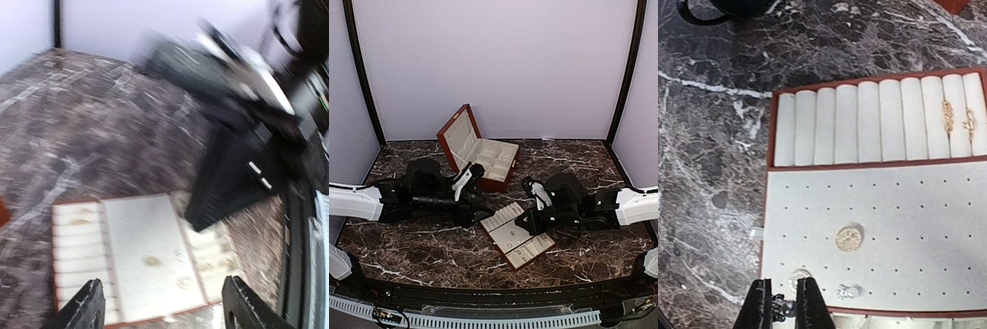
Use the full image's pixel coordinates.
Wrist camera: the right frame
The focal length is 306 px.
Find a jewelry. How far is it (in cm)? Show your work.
Pixel: (848, 237)
Endpoints: (836, 242), (863, 234)
Size in pixels = √((863 − 836)² + (242 − 234)²) = 28 px
Physical size ≈ 1.7 cm
Distance from the camera = focal length × physical size ÷ size in pixels = 306 × 1.7 ÷ 28 = 18.6 cm
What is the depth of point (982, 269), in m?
0.14
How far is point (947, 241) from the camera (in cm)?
15.0
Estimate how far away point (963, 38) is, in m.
0.20
